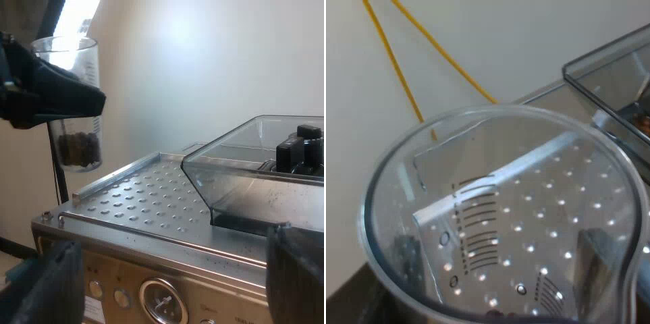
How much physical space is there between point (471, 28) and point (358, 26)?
25.1 centimetres

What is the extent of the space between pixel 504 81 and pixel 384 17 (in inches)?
13.39

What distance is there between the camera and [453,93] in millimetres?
1017

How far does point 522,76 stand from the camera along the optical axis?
1070 mm

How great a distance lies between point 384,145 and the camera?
1017 mm

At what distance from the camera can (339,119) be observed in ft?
3.086

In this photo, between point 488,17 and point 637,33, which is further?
point 488,17

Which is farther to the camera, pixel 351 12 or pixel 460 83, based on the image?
pixel 460 83

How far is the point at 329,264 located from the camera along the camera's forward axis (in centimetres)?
116.2

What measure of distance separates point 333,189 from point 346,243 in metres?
0.193

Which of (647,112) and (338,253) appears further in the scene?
(338,253)

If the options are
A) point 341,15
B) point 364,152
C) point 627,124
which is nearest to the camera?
point 627,124

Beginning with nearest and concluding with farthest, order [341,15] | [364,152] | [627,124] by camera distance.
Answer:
[627,124] → [341,15] → [364,152]

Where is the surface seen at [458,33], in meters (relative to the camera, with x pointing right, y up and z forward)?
(-0.067, 0.292, 0.945)

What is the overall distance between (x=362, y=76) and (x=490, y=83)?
31.6 centimetres

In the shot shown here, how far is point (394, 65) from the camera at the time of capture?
3.021ft

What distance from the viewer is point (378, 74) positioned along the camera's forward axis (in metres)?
0.920

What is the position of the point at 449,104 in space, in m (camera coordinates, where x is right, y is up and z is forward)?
(-0.097, 0.143, 1.027)

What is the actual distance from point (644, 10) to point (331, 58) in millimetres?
817

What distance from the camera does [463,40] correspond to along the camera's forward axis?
958 millimetres

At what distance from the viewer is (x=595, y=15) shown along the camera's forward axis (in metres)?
1.078

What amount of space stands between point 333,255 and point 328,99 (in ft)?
1.564

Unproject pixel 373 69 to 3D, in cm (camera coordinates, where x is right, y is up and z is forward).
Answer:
(-25.2, 20.3, 91.1)
